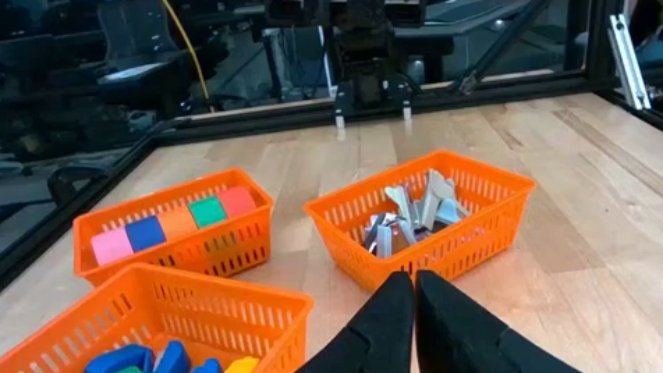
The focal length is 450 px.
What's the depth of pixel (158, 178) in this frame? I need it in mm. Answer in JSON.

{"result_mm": 654}

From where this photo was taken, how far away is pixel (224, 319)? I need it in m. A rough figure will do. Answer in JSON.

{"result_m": 0.30}

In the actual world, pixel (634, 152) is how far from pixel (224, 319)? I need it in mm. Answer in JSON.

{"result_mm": 478}

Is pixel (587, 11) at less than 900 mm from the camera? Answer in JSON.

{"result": true}

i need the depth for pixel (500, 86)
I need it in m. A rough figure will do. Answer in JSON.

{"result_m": 0.75}

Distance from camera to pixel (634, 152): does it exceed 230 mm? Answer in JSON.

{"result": true}

